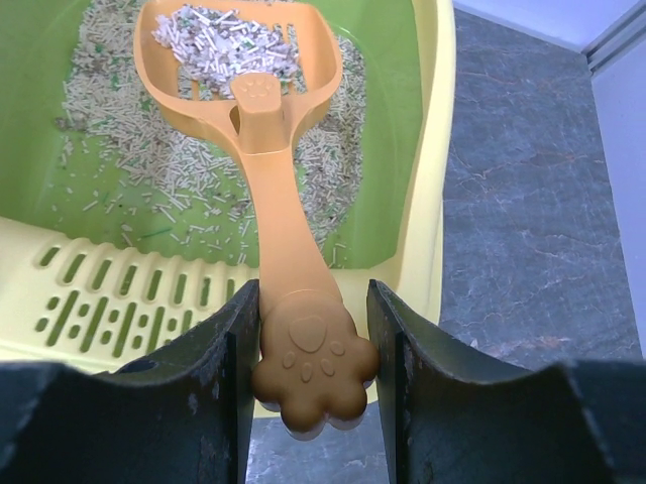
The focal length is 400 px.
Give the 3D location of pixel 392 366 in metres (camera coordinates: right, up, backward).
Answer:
(0.019, -0.033, -0.105)

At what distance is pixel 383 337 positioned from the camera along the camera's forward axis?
11.8 cm

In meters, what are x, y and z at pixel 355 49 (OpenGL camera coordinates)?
(0.033, 0.182, -0.371)

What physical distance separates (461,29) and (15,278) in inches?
18.82

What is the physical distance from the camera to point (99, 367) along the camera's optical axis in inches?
6.58

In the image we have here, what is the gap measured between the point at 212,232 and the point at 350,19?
0.236 m

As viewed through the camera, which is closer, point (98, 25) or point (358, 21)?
point (98, 25)

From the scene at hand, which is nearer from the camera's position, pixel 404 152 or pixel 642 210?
pixel 404 152

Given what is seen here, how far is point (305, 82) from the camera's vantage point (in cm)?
22.5

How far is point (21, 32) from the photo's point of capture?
0.245 m

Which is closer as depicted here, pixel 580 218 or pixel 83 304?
pixel 83 304

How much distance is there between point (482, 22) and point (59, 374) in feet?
1.791

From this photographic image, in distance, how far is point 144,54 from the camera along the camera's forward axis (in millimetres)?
191

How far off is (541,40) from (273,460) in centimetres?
54.4

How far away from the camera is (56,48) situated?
0.914 feet

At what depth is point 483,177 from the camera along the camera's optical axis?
15.10 inches

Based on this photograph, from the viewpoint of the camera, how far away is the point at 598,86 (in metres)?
0.511

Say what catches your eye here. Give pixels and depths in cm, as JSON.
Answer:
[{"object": "orange scoop", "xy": [240, 61], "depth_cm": 21.9}]
